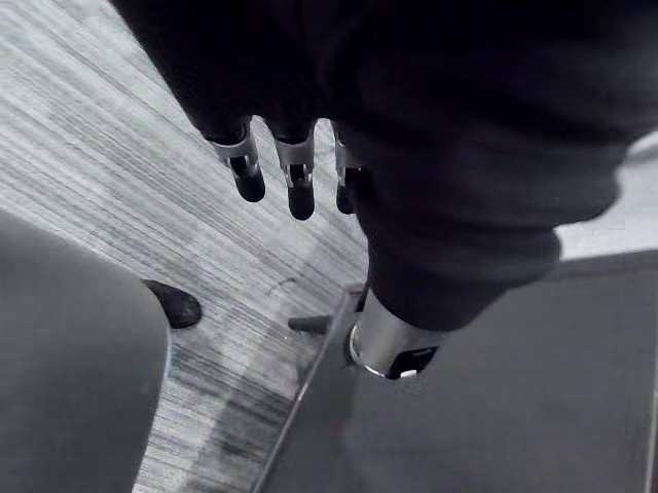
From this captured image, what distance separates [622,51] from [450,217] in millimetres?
32

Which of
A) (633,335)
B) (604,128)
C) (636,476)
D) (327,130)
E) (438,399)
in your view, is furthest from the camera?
(327,130)

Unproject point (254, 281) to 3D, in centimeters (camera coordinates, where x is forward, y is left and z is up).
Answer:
(62.5, 16.7, -4.8)

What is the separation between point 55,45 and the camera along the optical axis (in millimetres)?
498

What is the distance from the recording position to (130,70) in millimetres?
551

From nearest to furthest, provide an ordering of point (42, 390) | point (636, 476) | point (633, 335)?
point (42, 390)
point (636, 476)
point (633, 335)

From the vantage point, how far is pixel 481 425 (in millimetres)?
205

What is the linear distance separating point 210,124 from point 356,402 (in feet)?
0.970

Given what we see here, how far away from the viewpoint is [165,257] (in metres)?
0.549

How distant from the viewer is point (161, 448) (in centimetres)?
51.3

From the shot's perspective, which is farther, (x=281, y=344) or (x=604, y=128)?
(x=281, y=344)

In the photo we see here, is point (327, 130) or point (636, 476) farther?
point (327, 130)

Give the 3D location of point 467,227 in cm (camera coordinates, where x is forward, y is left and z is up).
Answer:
(6.2, -2.5, 0.6)

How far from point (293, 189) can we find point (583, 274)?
0.194 m

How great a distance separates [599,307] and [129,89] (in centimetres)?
71.2

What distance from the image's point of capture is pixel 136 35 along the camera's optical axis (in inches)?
2.53

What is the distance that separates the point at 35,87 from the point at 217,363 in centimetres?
53.1

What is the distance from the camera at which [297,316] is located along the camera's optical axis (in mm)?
663

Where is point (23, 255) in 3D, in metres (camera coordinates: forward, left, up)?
(0.113, 0.115, 0.001)

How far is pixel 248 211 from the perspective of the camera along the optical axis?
634mm

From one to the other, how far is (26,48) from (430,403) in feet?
2.466

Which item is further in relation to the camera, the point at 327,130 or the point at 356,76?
the point at 327,130

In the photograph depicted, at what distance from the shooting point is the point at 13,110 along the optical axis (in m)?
0.464
